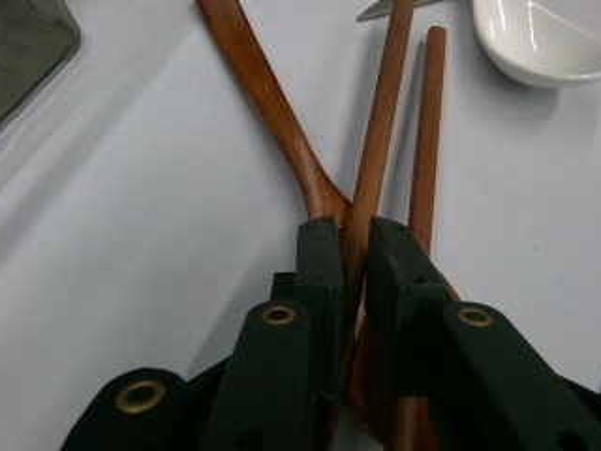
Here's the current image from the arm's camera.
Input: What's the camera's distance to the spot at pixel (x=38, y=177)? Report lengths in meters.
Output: The spot at pixel (x=38, y=177) sits about 0.137m away.
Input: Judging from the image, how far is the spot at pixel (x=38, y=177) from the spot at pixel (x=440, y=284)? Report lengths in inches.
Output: My estimate is 5.2in.
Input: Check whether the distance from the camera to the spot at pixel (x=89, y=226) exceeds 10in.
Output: Nope.
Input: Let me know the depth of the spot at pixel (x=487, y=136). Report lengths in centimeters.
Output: Around 15.0cm.
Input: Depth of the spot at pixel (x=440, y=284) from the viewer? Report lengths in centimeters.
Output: The depth is 7.4cm.
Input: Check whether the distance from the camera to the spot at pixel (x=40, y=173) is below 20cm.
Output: Yep.
